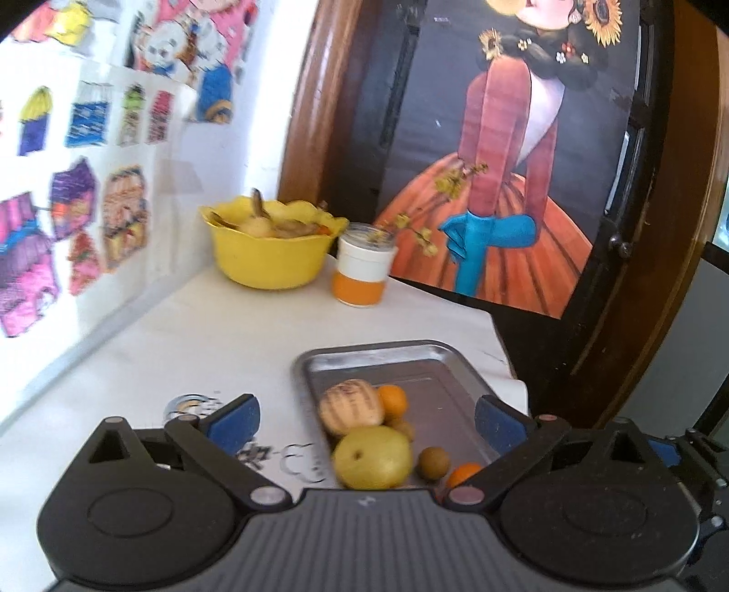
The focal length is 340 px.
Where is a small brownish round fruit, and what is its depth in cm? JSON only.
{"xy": [433, 461], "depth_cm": 25.1}
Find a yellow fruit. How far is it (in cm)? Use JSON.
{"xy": [370, 457], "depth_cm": 20.9}
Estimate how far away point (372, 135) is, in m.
0.695
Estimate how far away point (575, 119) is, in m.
0.613
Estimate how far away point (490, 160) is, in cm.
69.6
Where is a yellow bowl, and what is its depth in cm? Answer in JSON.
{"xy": [264, 264], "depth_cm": 42.3}
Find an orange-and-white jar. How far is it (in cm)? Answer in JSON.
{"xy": [368, 249], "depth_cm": 44.7}
